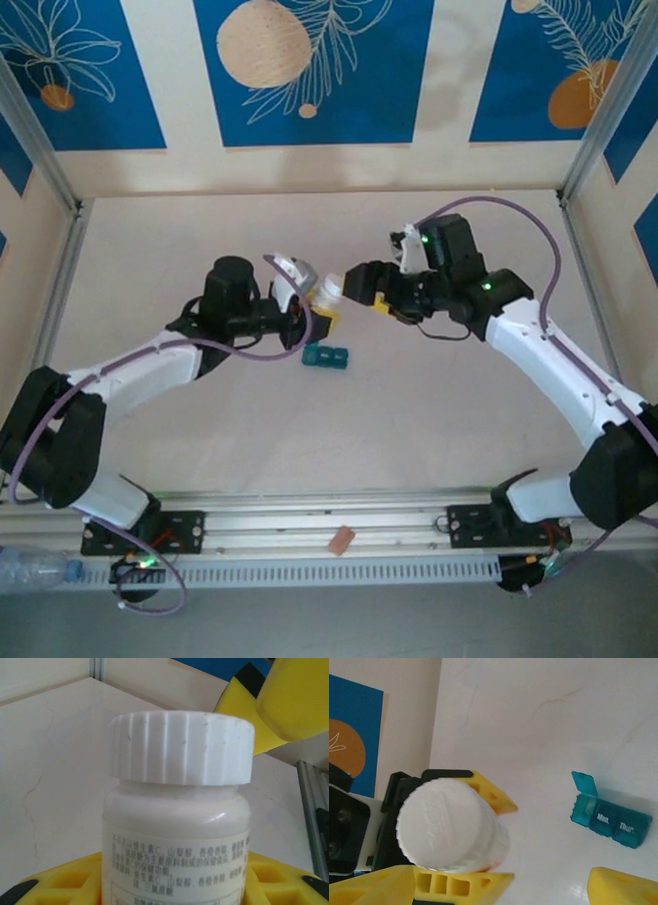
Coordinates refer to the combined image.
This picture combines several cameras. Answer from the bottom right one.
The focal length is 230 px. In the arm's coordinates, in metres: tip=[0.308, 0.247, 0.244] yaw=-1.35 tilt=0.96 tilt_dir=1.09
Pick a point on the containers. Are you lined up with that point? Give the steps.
Containers: pixel (614, 823)
Spot straight below the gripper: (653, 840)
Offset right in the image ≈ -0.033 m
Offset up in the image ≈ 0.019 m
Image right, in the arm's axes = (cos(yaw), sin(yaw)) = (cos(-1.35), sin(-1.35)) = (0.219, -0.976)
Image up, in the arm's axes = (-sin(yaw), cos(yaw)) = (0.976, 0.219)
Move = offset right * image right + offset up * image up = -0.033 * (0.219, -0.976) + 0.019 * (0.976, 0.219) = (0.011, 0.036) m
Goal = tip + move = (0.308, 0.247) + (0.011, 0.036) = (0.319, 0.283) m
Length of the move = sqrt(0.011^2 + 0.036^2) = 0.038 m
Lined up (within 0.02 m)? 0.038 >= 0.02, so no
